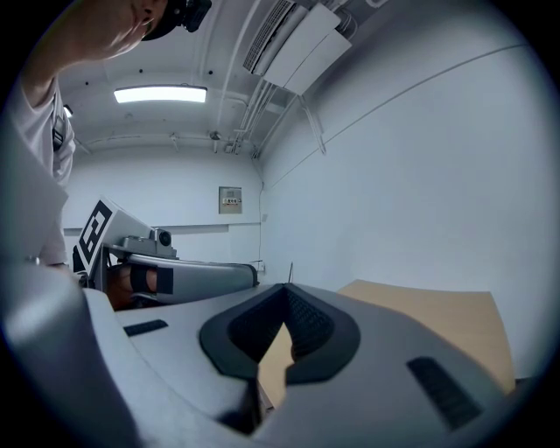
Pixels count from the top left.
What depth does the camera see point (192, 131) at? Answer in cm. The camera is 185.4 cm from point (192, 131).
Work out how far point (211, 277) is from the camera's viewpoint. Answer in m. I'd estimate 0.085 m.
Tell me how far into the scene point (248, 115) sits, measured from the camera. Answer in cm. Approximately 168.3 cm.
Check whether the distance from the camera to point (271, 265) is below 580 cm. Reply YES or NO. YES.
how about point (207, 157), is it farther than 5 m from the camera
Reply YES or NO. NO.
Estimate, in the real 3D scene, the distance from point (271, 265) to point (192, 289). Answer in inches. Looks like 100.2 in.
